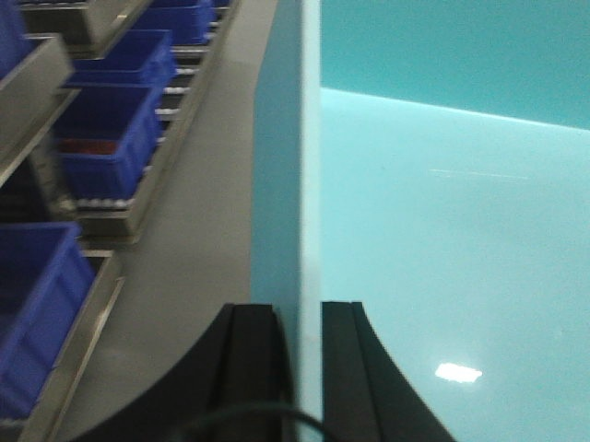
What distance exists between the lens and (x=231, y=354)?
95 mm

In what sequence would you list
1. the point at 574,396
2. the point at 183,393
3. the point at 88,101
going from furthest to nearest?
the point at 88,101
the point at 574,396
the point at 183,393

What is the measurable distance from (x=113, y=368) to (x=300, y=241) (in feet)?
3.93

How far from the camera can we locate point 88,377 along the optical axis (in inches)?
44.47

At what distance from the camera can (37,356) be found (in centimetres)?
90.7

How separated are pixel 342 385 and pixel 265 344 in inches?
0.85

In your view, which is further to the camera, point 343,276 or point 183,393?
point 343,276

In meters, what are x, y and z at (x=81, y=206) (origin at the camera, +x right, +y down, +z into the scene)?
(-0.565, 0.017, 1.275)

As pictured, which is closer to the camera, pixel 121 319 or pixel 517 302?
pixel 517 302

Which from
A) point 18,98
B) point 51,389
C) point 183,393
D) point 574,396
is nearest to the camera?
point 183,393

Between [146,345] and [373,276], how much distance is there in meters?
1.12

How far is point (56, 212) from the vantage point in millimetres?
1151

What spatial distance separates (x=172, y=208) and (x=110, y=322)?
1.323ft

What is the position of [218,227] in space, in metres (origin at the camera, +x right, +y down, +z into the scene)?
(-0.210, 0.086, 1.439)

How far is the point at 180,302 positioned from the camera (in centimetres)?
129.1

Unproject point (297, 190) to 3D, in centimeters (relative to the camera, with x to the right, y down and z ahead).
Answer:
(0.4, -0.3, 13.5)

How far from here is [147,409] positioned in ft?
0.24

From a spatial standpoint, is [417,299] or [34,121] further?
[34,121]

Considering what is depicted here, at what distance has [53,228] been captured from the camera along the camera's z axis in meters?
1.04

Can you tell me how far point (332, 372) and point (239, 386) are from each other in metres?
0.02

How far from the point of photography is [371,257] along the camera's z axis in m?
0.22

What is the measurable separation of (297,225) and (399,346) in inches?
4.37

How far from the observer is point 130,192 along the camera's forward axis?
1.30 meters
